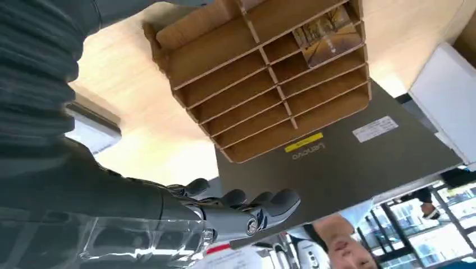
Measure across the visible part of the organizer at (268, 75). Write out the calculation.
Real size: about 20.4 cm
Edge pixels: (184, 107), (364, 28)
Apparent size = sqrt((364 - 184)^2 + (107 - 28)^2) = 197 px
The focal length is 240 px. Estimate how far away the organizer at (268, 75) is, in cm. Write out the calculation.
Depth = focal length * real size / apparent size = 240 * 20.4 / 197 = 24.9 cm
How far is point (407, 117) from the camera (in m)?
0.40
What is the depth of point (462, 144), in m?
0.58
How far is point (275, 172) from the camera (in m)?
0.45
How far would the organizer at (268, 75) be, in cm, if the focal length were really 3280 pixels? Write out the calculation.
Depth = focal length * real size / apparent size = 3280 * 20.4 / 197 = 339.7 cm
